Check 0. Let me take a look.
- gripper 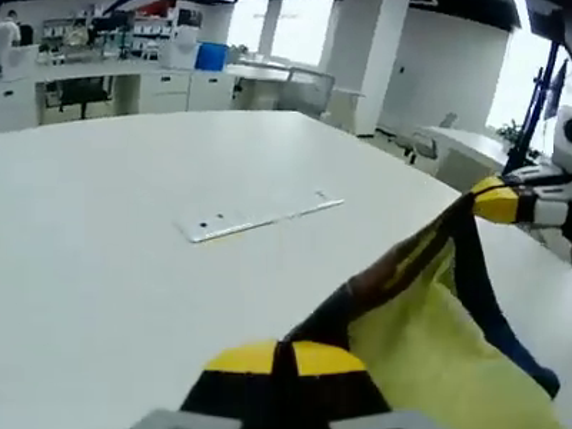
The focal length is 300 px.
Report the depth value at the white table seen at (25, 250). Its depth is about 9.9 inches.
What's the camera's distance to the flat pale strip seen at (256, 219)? About 16.6 inches from the camera.
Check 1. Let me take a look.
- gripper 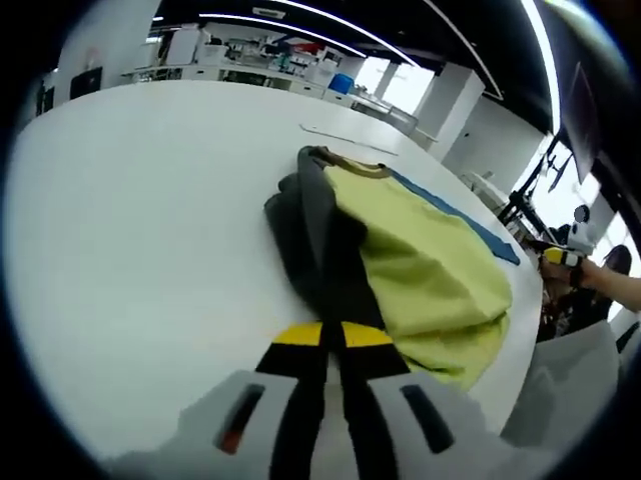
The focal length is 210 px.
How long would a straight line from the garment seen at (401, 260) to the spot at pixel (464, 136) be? Estimated: 220.5 inches.
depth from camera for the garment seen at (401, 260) Approximately 6.2 inches.
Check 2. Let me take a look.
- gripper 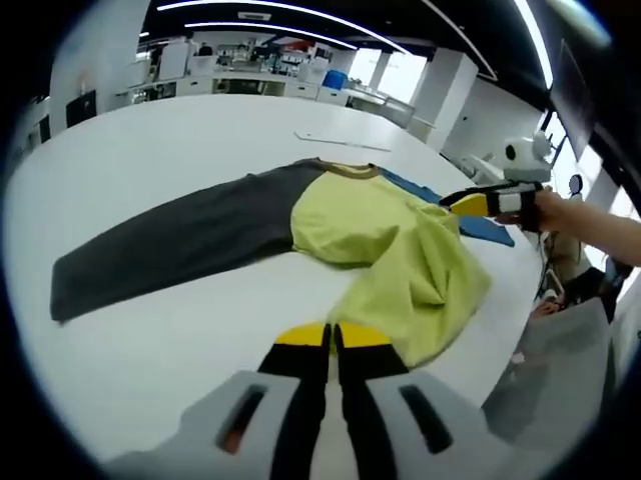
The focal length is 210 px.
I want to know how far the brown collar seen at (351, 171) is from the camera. Roughly 14.8 inches.
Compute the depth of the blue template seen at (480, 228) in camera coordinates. That's 16.1 inches.
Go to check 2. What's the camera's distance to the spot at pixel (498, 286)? 10.9 inches or so.
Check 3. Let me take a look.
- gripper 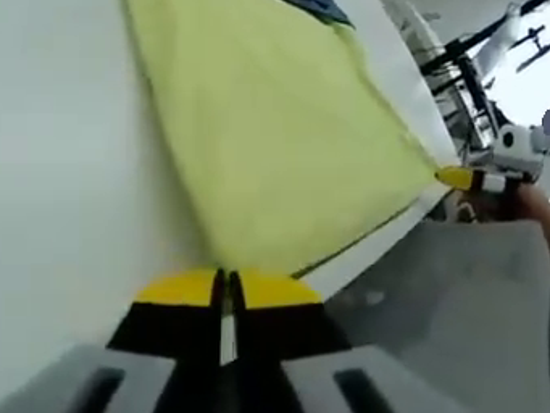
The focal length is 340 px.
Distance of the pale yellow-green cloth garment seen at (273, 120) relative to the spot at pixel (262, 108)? Roughly 0.4 inches.
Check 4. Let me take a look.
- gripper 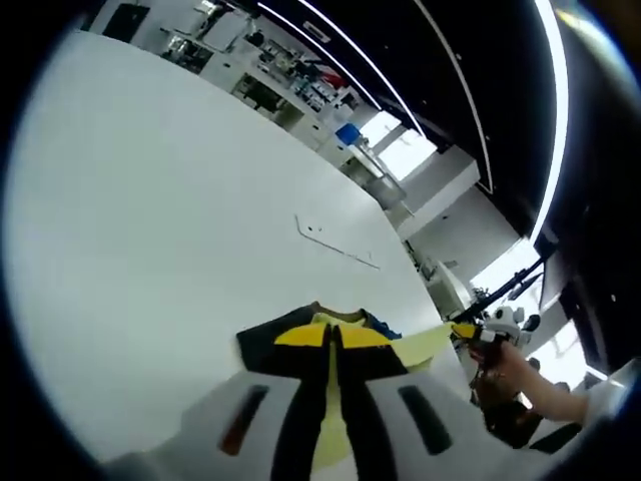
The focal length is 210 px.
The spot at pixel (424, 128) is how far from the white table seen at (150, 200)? approx 255.5 inches
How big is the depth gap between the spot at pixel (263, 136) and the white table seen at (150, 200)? About 15.9 inches.
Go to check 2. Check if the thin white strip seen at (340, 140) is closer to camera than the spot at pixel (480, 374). No
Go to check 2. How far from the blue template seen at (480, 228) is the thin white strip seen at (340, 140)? Roughly 16.6 inches.
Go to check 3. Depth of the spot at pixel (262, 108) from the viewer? Roughly 8.8 inches.
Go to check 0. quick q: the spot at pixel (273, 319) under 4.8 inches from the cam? No
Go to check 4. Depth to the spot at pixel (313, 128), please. I'd say 81.5 inches.
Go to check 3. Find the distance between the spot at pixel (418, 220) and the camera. Estimated at 16.2 inches.
